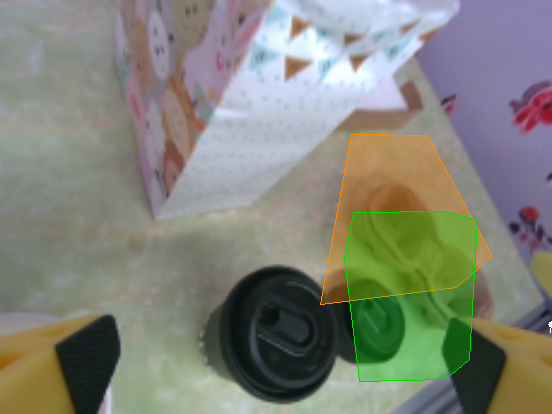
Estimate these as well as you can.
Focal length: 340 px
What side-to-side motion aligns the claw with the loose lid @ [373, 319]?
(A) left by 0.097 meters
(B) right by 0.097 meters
B
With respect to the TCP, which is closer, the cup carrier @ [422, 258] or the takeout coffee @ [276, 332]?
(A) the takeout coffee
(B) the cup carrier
A
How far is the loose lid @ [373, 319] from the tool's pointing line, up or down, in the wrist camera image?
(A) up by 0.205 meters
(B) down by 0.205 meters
B
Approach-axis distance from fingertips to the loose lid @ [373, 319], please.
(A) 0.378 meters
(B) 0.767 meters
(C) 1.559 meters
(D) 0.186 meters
D
